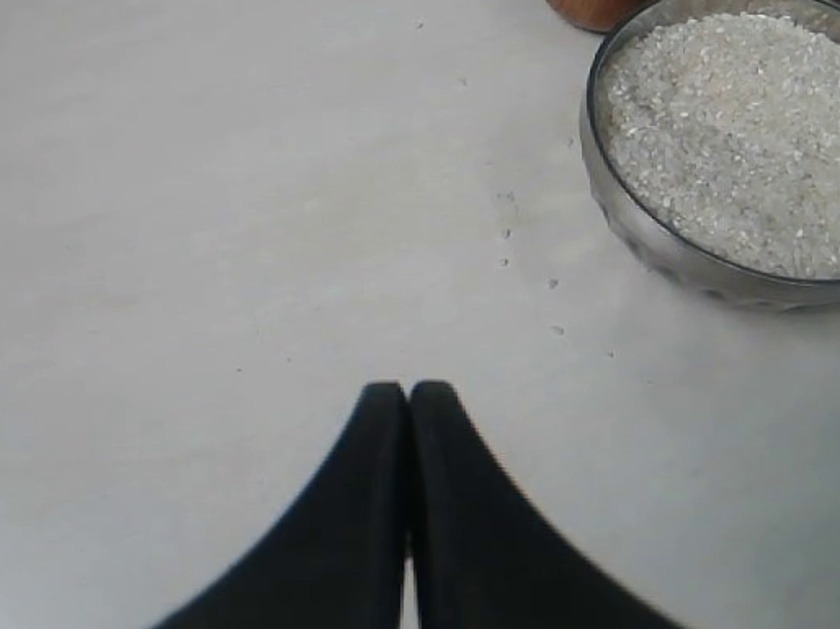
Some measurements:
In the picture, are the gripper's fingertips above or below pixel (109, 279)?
below
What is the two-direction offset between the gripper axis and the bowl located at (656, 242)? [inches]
3.6 right, 1.3 down
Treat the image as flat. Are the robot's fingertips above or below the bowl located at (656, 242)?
below
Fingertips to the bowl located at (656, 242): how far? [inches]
7.6
